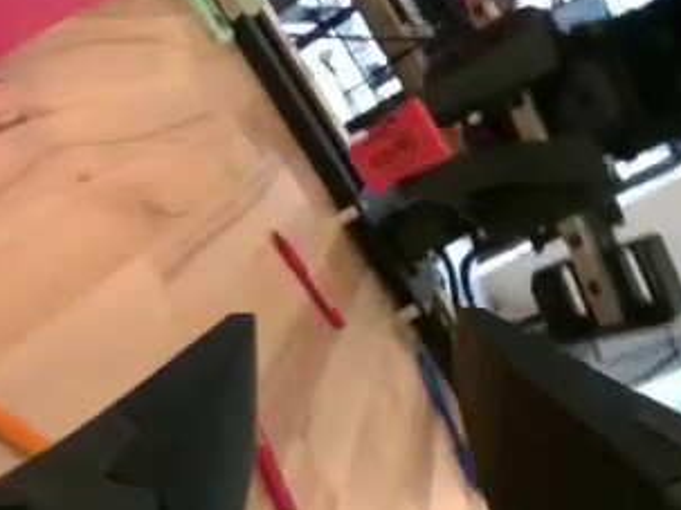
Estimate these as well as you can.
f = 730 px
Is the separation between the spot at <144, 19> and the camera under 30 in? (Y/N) Y
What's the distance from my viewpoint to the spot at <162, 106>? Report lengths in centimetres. approximately 44.5 cm
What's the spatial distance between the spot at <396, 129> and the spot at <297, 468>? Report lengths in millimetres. approximately 213 mm
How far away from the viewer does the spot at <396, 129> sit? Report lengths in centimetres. approximately 25.0 cm
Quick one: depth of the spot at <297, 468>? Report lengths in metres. approximately 0.390 m
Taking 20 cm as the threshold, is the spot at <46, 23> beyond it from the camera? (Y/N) Y
